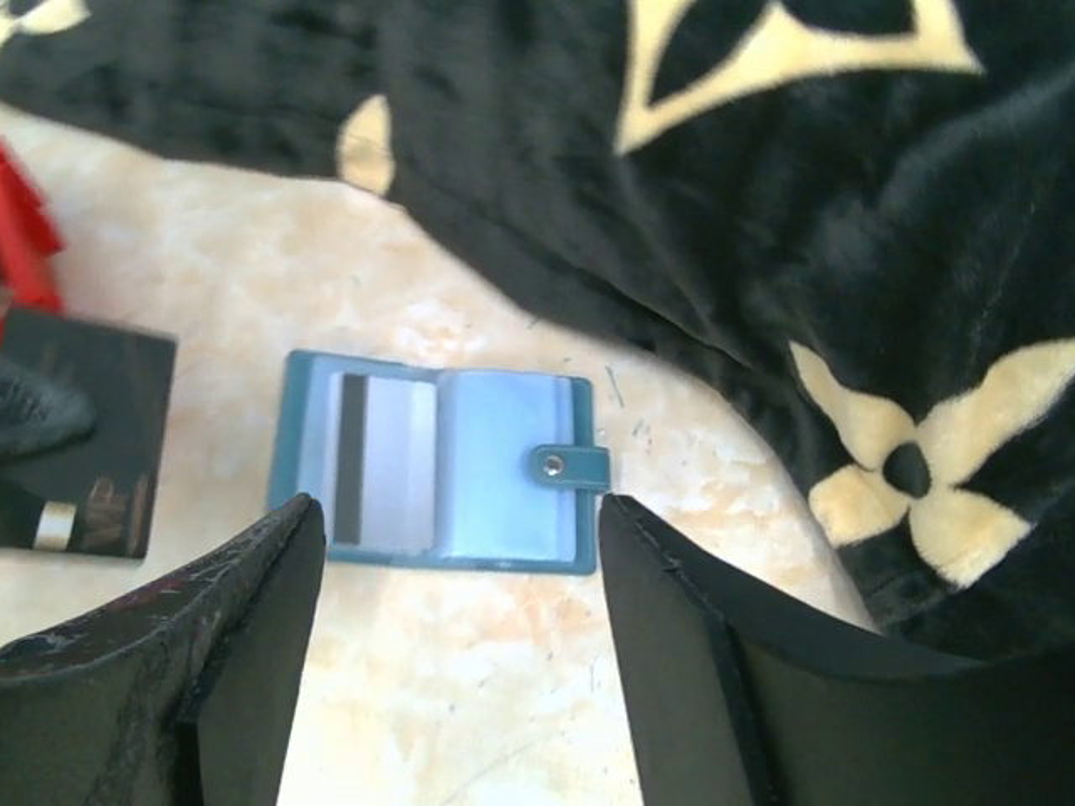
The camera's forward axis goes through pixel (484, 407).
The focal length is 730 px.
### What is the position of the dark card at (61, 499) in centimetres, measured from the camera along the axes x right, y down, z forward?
[-12.7, 2.8, 21.7]

